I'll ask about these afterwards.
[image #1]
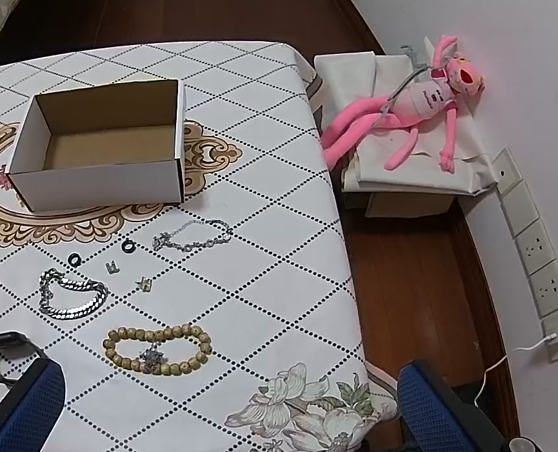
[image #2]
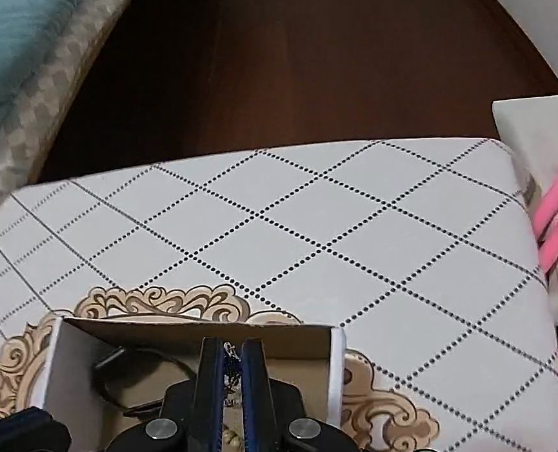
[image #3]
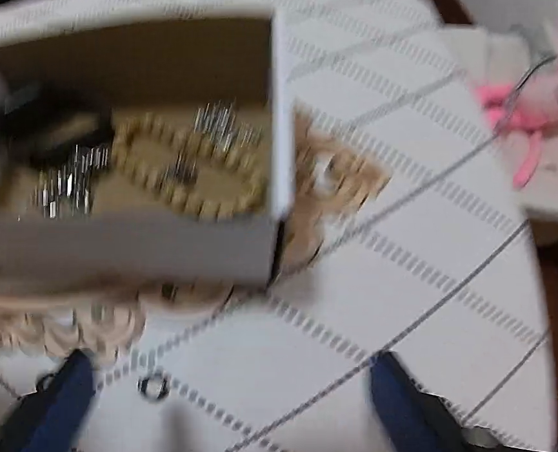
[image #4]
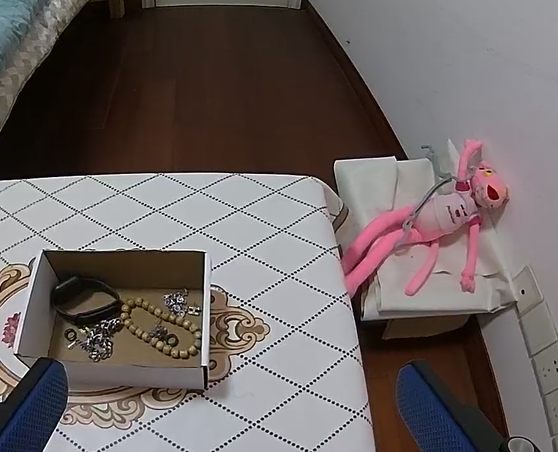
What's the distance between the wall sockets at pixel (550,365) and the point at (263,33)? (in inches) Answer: 74.5in
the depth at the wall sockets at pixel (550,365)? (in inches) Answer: 24.5in
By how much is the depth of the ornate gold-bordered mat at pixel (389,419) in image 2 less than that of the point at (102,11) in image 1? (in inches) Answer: 43.8in
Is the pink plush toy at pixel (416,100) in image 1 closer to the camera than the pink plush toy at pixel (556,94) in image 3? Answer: No
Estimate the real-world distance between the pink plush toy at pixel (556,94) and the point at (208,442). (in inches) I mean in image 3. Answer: 28.9in
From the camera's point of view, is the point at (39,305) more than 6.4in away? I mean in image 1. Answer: Yes
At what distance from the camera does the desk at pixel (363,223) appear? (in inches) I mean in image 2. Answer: 12.0in
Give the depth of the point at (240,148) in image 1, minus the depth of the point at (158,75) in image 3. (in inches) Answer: 9.8in
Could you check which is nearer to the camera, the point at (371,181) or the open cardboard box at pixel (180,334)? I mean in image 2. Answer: The open cardboard box at pixel (180,334)
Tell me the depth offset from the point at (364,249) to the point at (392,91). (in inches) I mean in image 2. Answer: 28.2in
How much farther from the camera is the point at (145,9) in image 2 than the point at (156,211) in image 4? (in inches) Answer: 42.1in
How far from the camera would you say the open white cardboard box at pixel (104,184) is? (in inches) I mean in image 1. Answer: 14.4in
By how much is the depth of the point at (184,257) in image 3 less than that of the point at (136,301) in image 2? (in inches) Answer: 5.6in
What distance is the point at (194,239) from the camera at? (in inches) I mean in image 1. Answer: 15.6in
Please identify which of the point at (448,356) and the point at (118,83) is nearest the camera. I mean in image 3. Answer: The point at (448,356)
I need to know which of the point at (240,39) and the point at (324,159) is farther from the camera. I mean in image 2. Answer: The point at (240,39)
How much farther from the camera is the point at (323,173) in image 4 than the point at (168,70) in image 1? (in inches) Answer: 29.6in
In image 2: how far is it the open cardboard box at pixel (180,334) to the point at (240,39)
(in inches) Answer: 49.2in
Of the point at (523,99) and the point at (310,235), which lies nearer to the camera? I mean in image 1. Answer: The point at (310,235)
